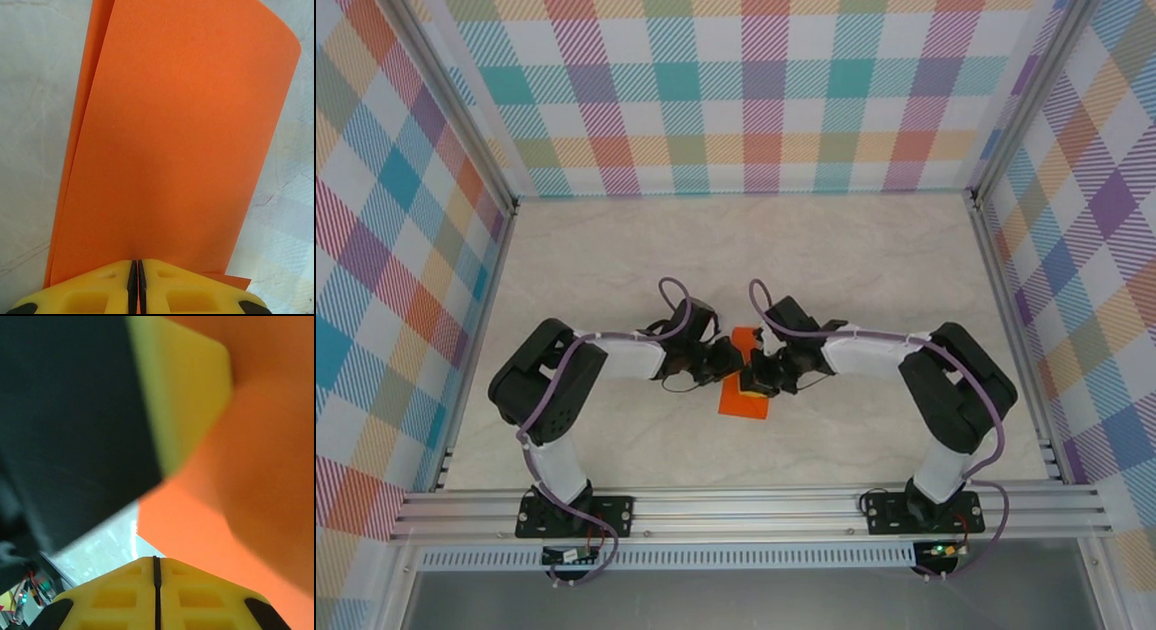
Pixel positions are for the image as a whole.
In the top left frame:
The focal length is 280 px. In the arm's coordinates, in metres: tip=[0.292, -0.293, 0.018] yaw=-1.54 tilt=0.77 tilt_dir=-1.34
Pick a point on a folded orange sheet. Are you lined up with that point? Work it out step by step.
Folded orange sheet: pixel (180, 139)
Going straight down, the gripper lands at: (132, 270)
Gap right in the picture ≈ 0.019 m
Gap up in the picture ≈ 0.043 m
Picture right, in the arm's axes = (cos(yaw), sin(yaw)) = (cos(-1.54), sin(-1.54)) = (0.031, -1.000)
Picture up, in the arm's axes = (-sin(yaw), cos(yaw)) = (1.000, 0.031)
Move = gap right × picture right + gap up × picture up = 0.019 × (0.031, -1.000) + 0.043 × (1.000, 0.031) = (0.044, -0.018) m
Target = tip + move = (0.292, -0.293) + (0.044, -0.018) = (0.336, -0.311) m
Length of the move = √(0.044² + (-0.018)²) = 0.048 m
Lined up (within 0.02 m)? 0.048 ≥ 0.02, so no
